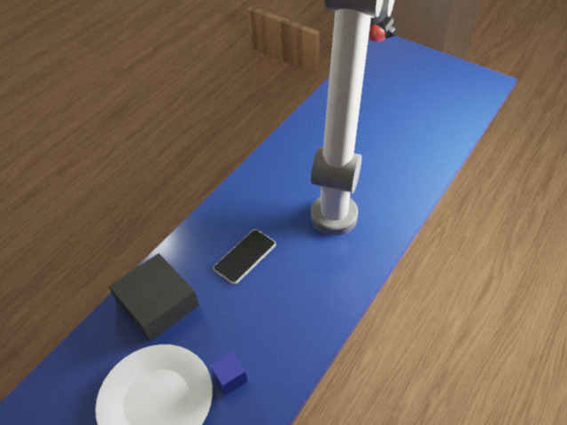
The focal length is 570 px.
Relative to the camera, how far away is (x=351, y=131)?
1.25 meters

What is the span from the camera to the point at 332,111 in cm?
122.8

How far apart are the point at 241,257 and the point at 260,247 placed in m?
0.05

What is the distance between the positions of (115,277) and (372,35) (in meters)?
1.52

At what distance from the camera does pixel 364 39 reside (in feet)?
3.70

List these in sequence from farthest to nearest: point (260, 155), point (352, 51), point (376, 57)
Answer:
point (376, 57) → point (260, 155) → point (352, 51)

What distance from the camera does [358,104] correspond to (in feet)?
4.02

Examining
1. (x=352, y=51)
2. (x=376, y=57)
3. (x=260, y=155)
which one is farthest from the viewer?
(x=376, y=57)

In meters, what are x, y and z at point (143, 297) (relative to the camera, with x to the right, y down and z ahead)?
(-0.313, 0.189, 1.289)

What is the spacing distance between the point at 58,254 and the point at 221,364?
1.55 m

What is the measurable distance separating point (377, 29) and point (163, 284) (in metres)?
0.82

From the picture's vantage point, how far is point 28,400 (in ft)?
4.00

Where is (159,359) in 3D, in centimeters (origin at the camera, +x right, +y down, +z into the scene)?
(-26.8, 32.1, 125.3)

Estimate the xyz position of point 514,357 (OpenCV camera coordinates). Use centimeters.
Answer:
(87.7, 55.1, 209.9)

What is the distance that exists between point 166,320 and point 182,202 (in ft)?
4.64

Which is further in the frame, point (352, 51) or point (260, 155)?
point (260, 155)

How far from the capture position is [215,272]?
1402 millimetres

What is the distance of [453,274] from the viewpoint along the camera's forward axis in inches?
92.35

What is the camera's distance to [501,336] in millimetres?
2156

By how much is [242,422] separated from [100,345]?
372 millimetres

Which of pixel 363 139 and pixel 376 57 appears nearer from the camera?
pixel 363 139

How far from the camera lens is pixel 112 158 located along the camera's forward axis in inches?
112.52
